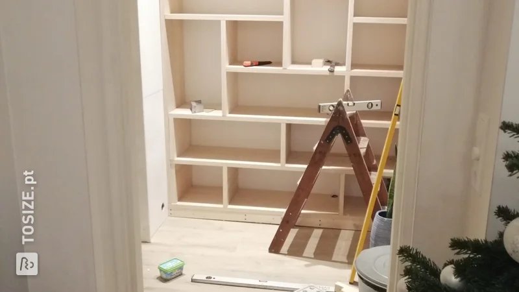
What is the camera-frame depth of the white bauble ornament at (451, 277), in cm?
95.7
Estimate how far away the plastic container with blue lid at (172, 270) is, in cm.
269.3
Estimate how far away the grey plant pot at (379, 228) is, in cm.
261.3
